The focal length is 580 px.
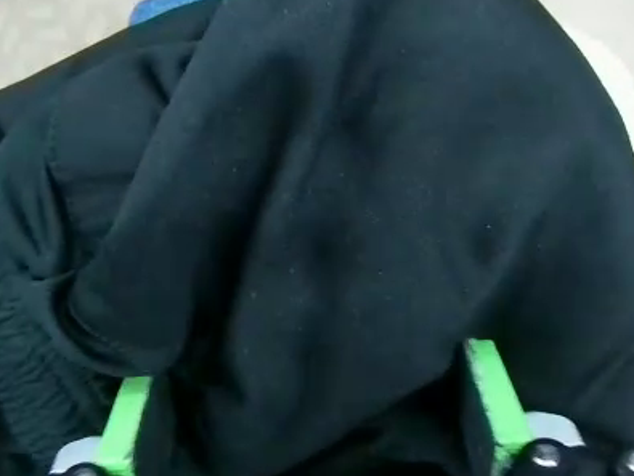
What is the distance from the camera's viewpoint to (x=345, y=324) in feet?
0.388

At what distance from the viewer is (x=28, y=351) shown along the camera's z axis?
123 mm

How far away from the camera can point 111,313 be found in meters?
0.110

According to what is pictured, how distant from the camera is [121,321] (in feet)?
0.365

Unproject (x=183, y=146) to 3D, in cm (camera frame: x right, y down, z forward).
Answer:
(-2.4, -1.6, 10.2)

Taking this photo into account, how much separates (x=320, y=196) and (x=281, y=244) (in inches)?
0.47

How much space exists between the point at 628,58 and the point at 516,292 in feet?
0.432

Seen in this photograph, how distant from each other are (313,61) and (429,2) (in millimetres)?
27

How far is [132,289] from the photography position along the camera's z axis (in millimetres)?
109

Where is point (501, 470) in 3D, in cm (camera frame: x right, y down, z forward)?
(3.2, 4.1, 9.4)

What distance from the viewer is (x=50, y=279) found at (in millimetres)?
116

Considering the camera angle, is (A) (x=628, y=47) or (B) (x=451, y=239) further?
(A) (x=628, y=47)

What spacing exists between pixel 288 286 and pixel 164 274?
0.080ft

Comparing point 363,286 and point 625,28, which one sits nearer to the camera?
point 363,286

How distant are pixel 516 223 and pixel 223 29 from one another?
68 millimetres

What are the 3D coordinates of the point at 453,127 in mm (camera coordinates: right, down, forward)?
(27, -22, 113)

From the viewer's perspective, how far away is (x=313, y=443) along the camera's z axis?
0.123 m

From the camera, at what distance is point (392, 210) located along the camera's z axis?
11.6 centimetres

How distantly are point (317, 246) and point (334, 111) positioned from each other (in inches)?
1.04

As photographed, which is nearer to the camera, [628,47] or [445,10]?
[445,10]

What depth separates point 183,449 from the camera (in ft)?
0.424
